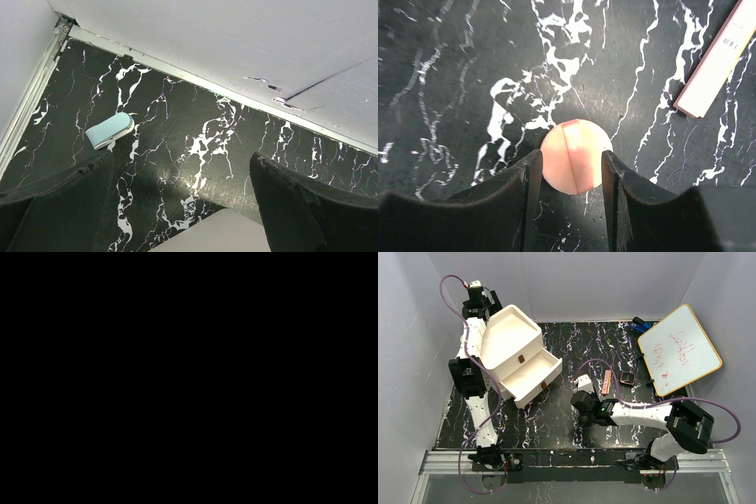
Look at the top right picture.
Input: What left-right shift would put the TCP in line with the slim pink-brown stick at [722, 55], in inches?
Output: 5.0 inches right
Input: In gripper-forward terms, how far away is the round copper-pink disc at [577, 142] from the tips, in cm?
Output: roughly 2.5 centimeters
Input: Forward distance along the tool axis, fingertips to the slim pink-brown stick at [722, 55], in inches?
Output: roughly 3.3 inches
